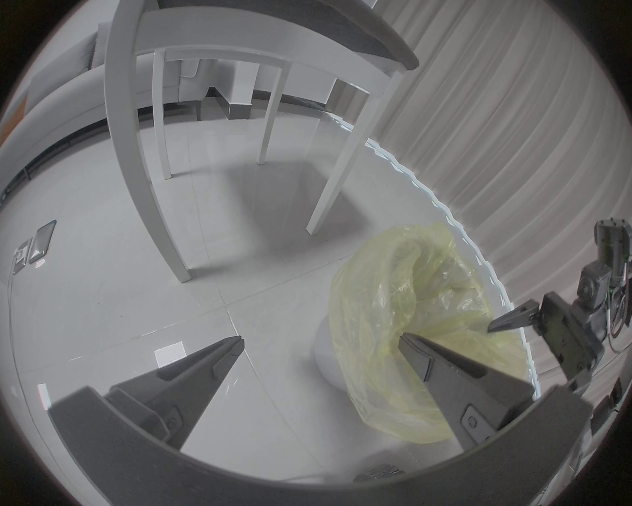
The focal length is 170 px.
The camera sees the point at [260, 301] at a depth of 32.9 cm.
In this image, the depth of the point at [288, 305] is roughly 34.5 cm.
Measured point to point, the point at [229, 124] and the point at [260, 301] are 97.8 cm apart.
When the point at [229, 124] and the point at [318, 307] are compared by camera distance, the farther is the point at [229, 124].
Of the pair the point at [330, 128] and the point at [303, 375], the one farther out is the point at [330, 128].
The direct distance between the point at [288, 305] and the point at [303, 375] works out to 14.2 cm.
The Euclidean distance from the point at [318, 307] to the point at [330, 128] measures 149.0 cm.
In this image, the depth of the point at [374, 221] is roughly 63.3 cm.
